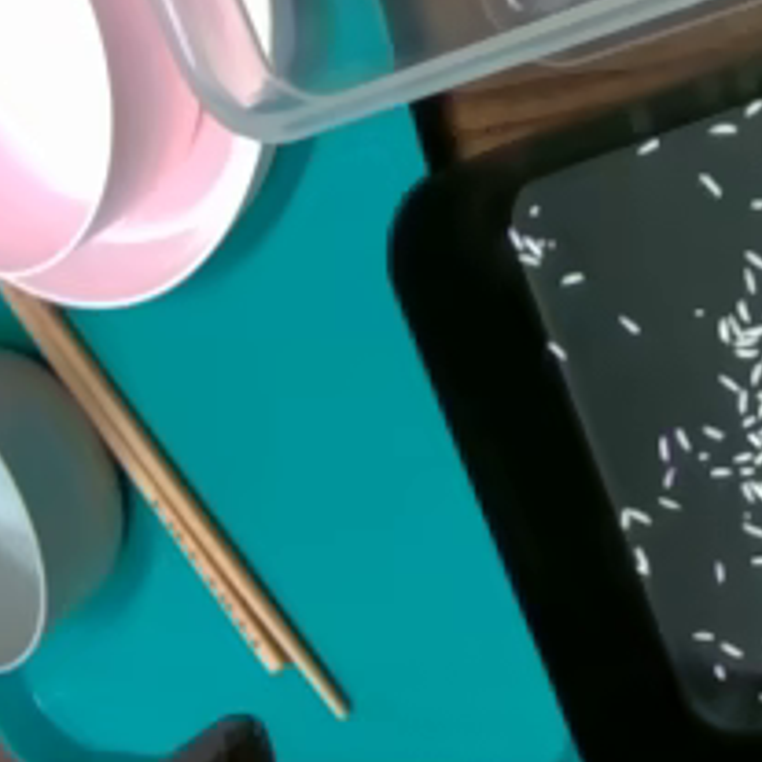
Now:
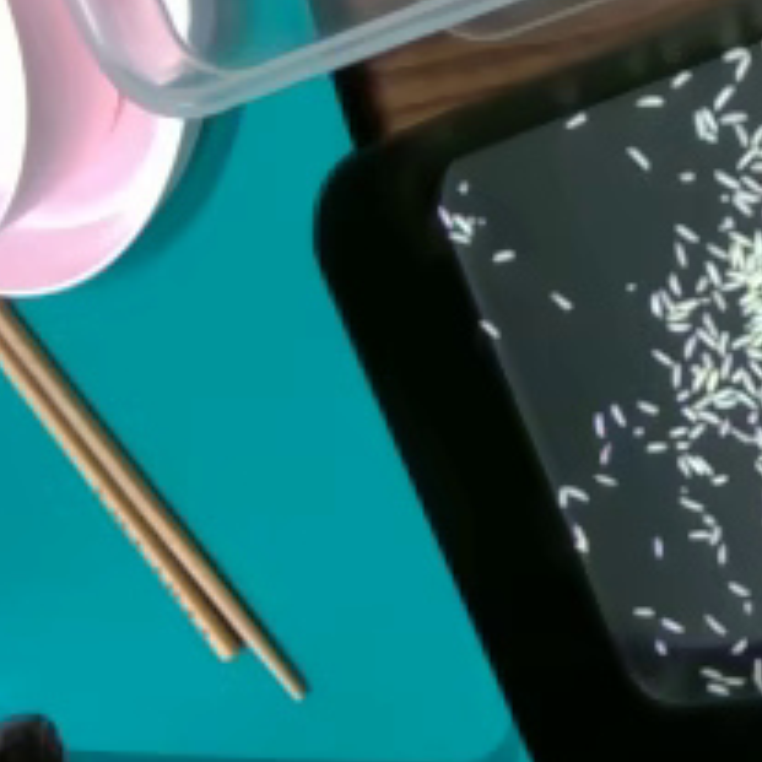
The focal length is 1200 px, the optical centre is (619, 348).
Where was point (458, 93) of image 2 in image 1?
[532, 118]
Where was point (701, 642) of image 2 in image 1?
[760, 668]
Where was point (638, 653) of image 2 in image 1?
[697, 677]
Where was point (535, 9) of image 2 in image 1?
[611, 36]
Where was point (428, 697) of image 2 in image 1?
[484, 714]
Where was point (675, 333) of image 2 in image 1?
[742, 359]
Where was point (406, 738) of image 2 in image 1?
[461, 753]
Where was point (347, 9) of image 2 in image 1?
[426, 35]
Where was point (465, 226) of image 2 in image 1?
[535, 248]
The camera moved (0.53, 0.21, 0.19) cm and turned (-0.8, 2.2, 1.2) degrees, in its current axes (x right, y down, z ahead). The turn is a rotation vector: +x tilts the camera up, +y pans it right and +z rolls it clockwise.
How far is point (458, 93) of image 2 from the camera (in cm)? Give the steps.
Match in image 1: (532, 118)
Lens distortion: small
With the camera's turn undone = (532, 118) rotated by (0.8, -2.2, -1.2) degrees = (480, 102)
Parallax in x = 480 - 458 = 22 px
Pixels from centre = 480 - 619 = -139 px
Depth = (focal length * move right - pixels from centre * move ahead) / parallax = (1200 * 0.53 - (-139) * 0.19) / 22 = (636 - (-26.41)) / 22 = 662.41 / 22 = 30.1 cm
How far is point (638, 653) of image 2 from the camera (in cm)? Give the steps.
Match in image 1: (697, 677)
Lens distortion: small
With the camera's turn undone = (697, 677) rotated by (0.8, -2.2, -1.2) degrees = (657, 657)
Parallax in x = 657 - 638 = 19 px
Pixels from centre = 657 - 619 = 38 px
Depth = (focal length * move right - pixels from centre * move ahead) / parallax = (1200 * 0.53 - 38 * 0.19) / 19 = (636 - 7.22) / 19 = 628.78 / 19 = 33.1 cm
